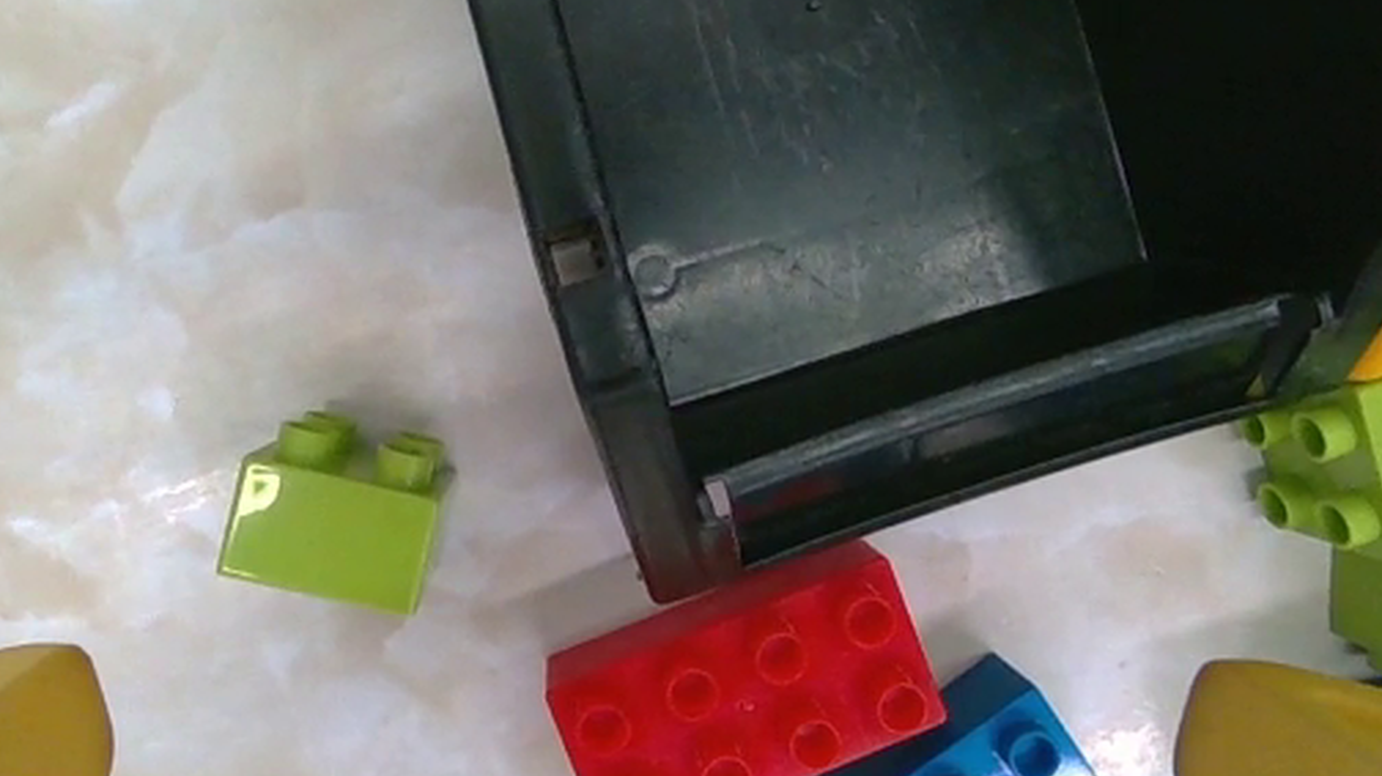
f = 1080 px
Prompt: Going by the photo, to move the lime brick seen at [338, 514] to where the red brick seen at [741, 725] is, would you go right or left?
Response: Right.

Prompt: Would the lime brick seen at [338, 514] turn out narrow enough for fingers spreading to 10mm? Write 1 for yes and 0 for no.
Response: 0

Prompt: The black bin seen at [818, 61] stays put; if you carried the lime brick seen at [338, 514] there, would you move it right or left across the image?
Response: Right.

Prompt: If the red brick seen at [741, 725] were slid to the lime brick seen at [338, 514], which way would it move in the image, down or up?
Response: Up.

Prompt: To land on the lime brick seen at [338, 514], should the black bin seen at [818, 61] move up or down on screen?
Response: Down.

